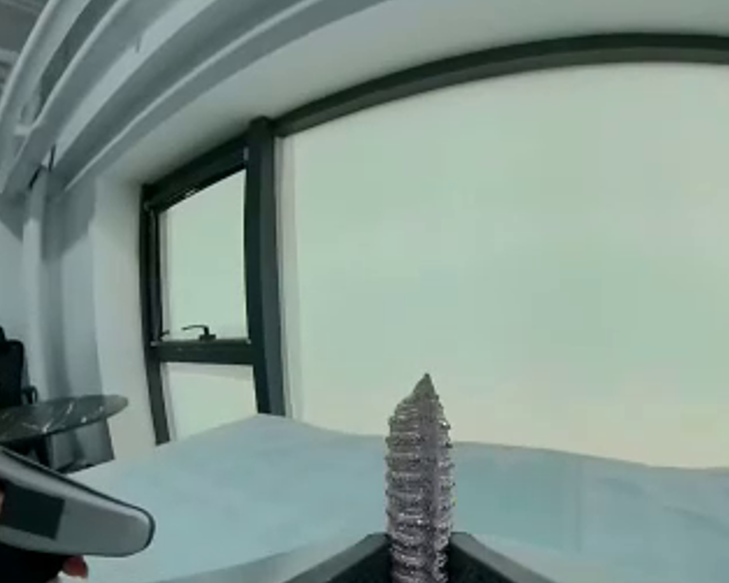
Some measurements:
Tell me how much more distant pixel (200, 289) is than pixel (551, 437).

0.842 m

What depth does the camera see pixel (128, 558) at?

0.301 m

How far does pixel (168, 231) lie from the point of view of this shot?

1.848 m

